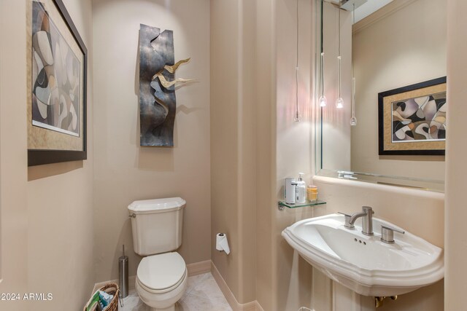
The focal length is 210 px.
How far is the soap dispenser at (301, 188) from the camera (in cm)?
136.1
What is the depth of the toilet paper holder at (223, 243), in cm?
169.1
